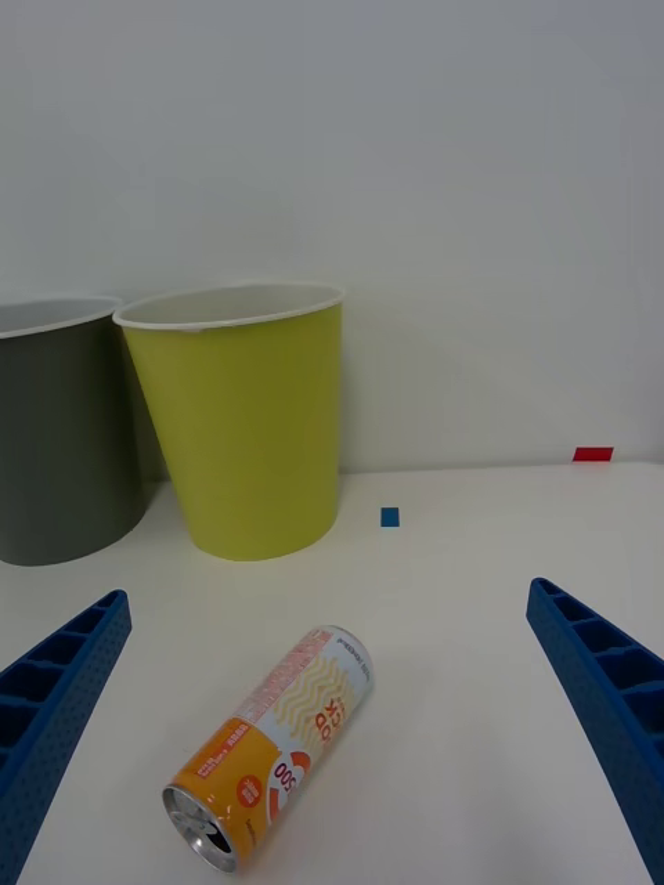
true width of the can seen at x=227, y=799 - 51 mm
